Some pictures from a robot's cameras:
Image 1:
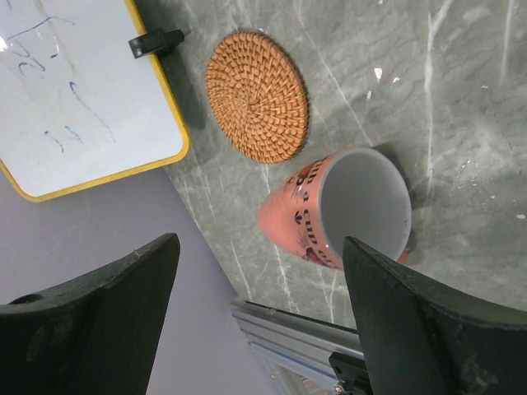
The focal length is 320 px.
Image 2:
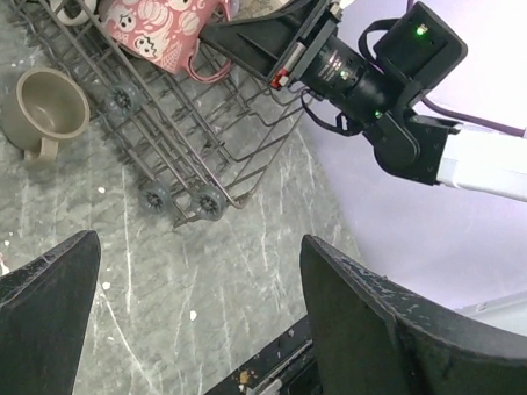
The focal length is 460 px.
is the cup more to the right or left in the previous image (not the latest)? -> Right
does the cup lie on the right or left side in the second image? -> Left
